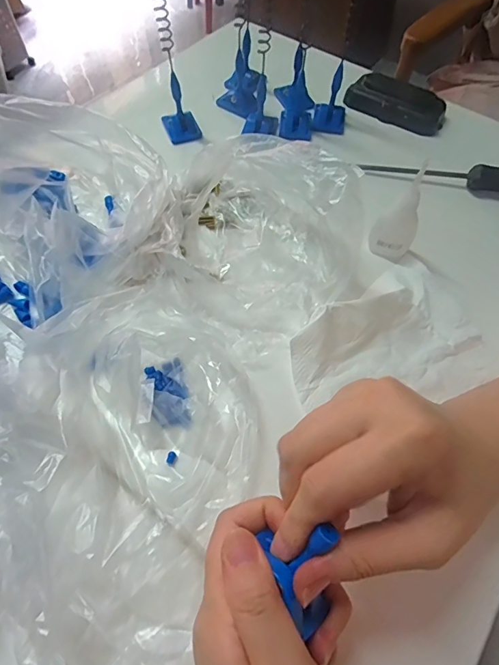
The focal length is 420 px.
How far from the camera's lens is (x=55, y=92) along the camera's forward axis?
5.717 feet

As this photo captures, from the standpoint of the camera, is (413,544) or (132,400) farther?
(132,400)

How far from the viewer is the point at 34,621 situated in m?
0.200

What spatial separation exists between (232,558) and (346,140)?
1.394 feet

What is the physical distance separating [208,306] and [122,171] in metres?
0.153

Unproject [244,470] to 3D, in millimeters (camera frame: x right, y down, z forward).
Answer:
(-3, 88, 272)

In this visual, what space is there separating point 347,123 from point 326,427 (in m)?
0.400

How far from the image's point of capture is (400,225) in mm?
350

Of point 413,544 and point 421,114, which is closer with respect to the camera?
point 413,544

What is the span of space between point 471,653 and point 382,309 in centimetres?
21.1

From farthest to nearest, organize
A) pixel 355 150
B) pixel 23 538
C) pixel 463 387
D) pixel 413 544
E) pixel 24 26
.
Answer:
pixel 24 26, pixel 355 150, pixel 463 387, pixel 23 538, pixel 413 544

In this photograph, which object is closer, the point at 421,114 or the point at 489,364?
the point at 489,364

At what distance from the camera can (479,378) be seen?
0.320 metres

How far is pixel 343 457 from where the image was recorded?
0.579 ft

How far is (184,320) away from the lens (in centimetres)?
30.0

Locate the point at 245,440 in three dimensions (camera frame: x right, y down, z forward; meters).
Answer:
(-0.003, 0.071, 0.280)

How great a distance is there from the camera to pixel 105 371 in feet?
0.929

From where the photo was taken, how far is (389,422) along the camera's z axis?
7.00 inches

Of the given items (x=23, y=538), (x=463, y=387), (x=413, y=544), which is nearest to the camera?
(x=413, y=544)

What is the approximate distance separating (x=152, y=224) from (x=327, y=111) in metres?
0.253

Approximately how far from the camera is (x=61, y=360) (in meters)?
0.288

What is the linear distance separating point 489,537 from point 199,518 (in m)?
0.168

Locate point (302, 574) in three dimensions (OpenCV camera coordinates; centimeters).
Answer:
(2.2, 10.0, 17.8)
